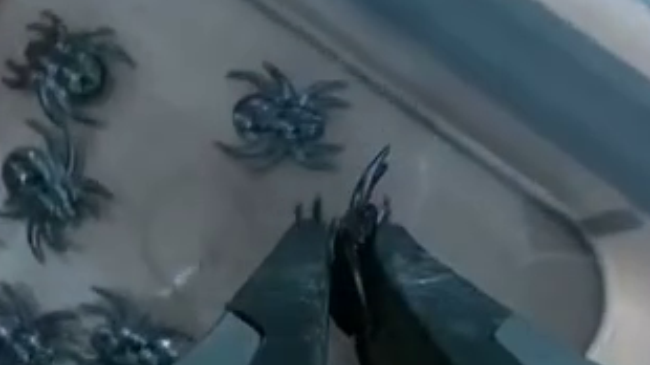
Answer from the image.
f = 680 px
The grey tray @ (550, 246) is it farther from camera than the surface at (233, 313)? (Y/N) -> Y
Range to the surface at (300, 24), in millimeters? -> around 179 millimeters
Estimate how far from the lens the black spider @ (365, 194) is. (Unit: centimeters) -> around 17.1 centimeters
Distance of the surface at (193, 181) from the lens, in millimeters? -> around 172 millimeters
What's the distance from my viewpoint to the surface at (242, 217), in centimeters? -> around 17.1 centimeters
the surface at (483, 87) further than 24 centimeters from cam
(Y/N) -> N
